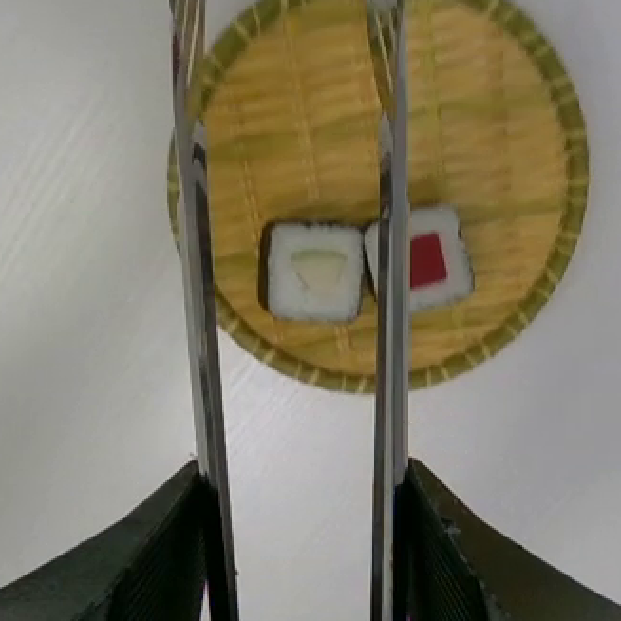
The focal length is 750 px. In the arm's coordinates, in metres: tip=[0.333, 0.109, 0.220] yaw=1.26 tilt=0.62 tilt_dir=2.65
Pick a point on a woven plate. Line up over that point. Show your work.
Woven plate: pixel (475, 76)
Going straight down, the gripper lands at: (252, 306)
Gap right in the picture ~ 0.094 m
Gap up in the picture ~ 0.096 m
Picture right, in the arm's axes = (cos(yaw), sin(yaw)) = (cos(1.26), sin(1.26)) = (0.306, 0.952)
Picture up, in the arm's axes = (-sin(yaw), cos(yaw)) = (-0.952, 0.306)
Move = gap right * picture right + gap up * picture up = 0.094 * (0.306, 0.952) + 0.096 * (-0.952, 0.306) = (-0.063, 0.119) m
Target = tip + move = (0.333, 0.109) + (-0.063, 0.119) = (0.270, 0.228) m
Length of the move = sqrt((-0.063)**2 + 0.119**2) = 0.135 m
Already lined up (within 0.02 m)? 0.135 >= 0.02, so no
